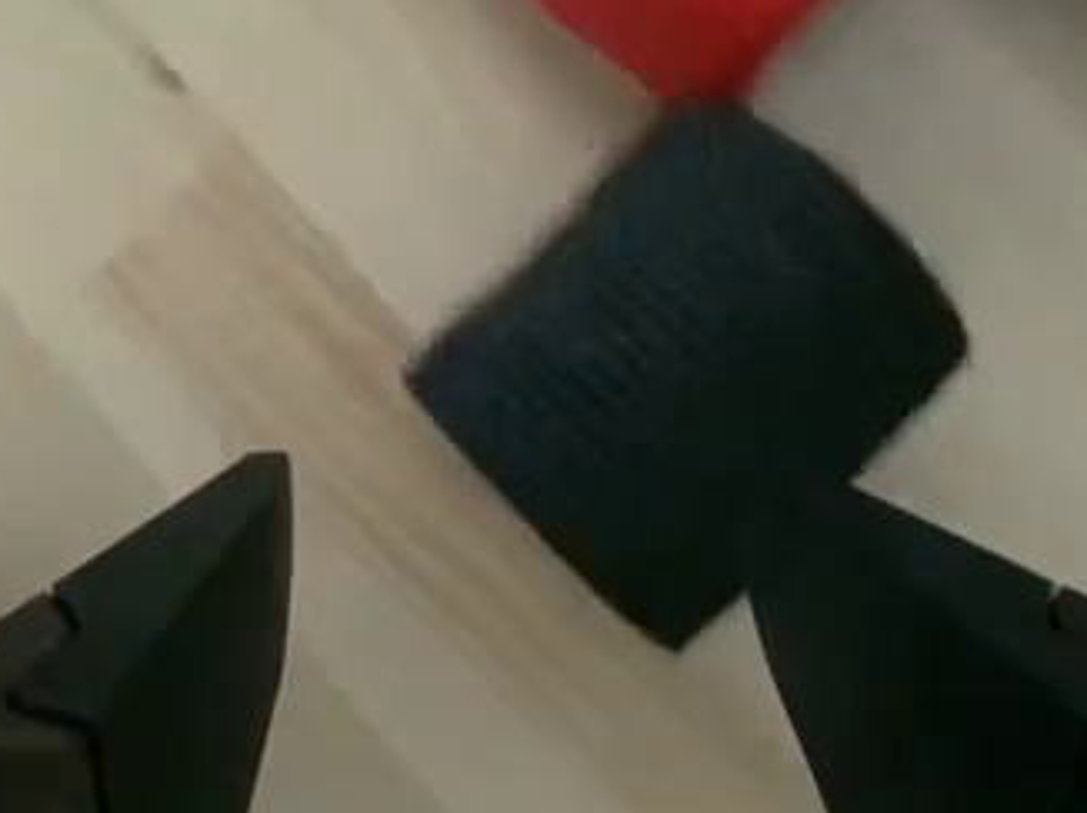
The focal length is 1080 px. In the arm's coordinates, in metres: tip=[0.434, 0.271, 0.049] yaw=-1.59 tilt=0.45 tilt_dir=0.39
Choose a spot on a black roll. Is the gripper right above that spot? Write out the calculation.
Black roll: at (681, 374)
Going straight down, the gripper lands at: (547, 487)
Error right in the picture ≈ 0.016 m
Error up in the picture ≈ 0.013 m
Picture right, in the arm's axes = (cos(yaw), sin(yaw)) = (cos(-1.59), sin(-1.59)) = (-0.019, -1.000)
Picture up, in the arm's axes = (-sin(yaw), cos(yaw)) = (1.000, -0.019)
Move = error right * picture right + error up * picture up = 0.016 * (-0.019, -1.000) + 0.013 * (1.000, -0.019) = (0.013, -0.016) m
Goal = tip + move = (0.434, 0.271) + (0.013, -0.016) = (0.447, 0.255) m
Length of the move = sqrt(0.013^2 + (-0.016)^2) = 0.021 m
Lined up (within 0.02 m)? 0.021 >= 0.02, so no
